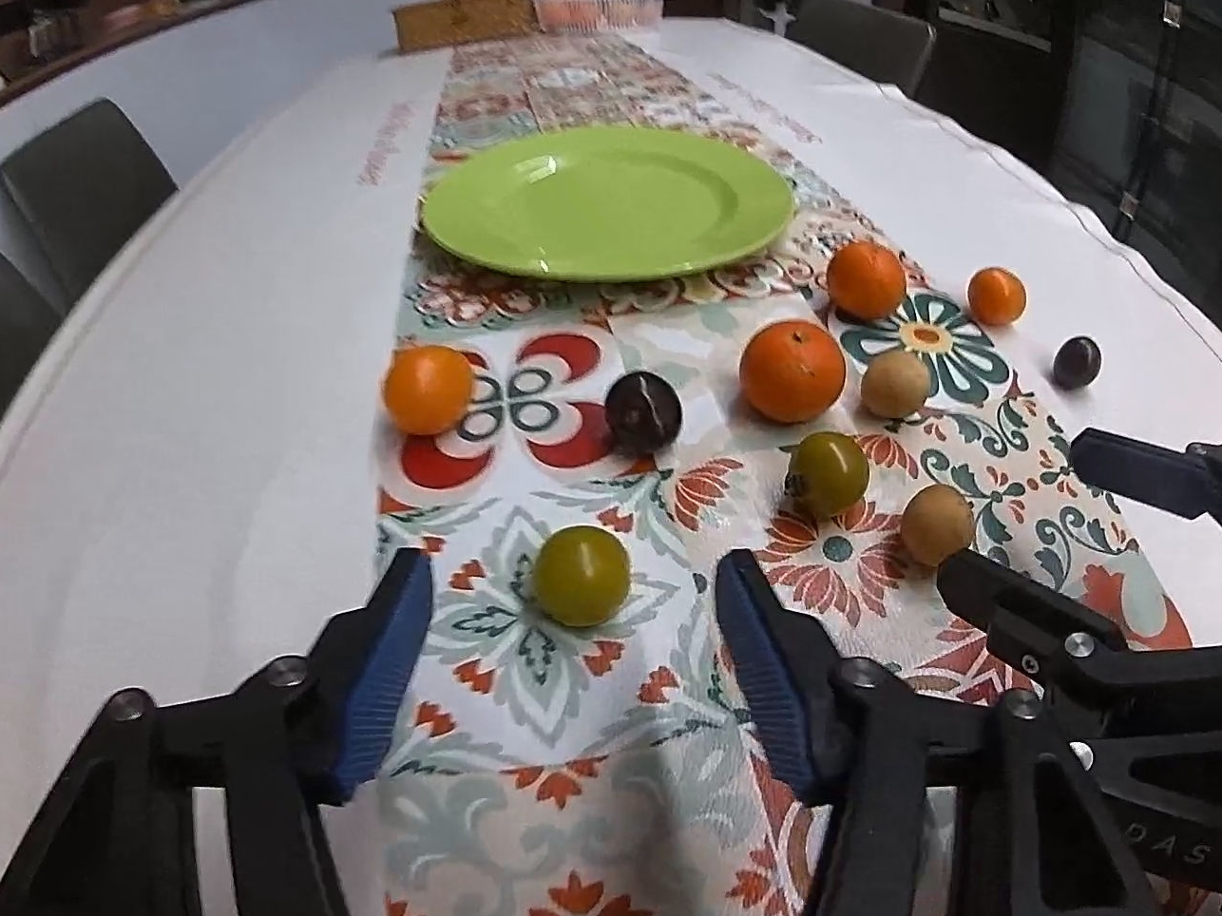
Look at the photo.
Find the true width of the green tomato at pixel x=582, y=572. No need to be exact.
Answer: 3 cm
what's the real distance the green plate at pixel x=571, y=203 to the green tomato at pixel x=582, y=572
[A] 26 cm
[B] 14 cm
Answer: [A]
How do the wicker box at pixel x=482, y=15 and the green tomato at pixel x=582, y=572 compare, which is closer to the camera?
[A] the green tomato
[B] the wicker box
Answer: [A]
